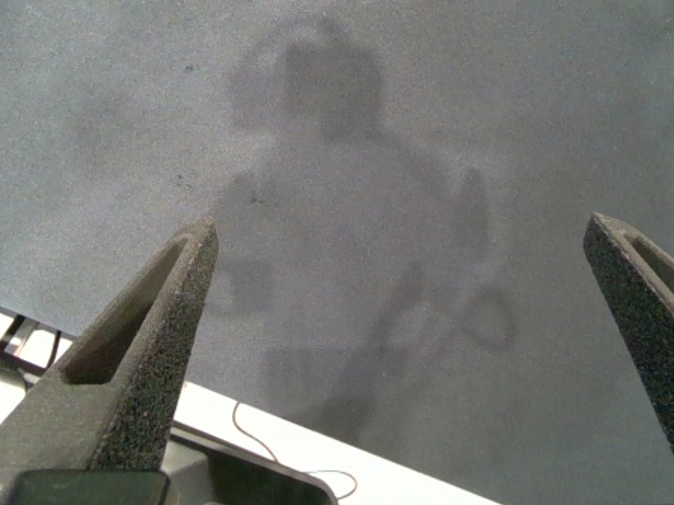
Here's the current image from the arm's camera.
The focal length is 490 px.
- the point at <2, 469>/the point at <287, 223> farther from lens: The point at <287, 223>
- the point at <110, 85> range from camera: 19.9 cm
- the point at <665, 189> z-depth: 22.0 cm
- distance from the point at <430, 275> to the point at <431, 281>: 0.3 cm
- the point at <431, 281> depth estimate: 23.5 cm
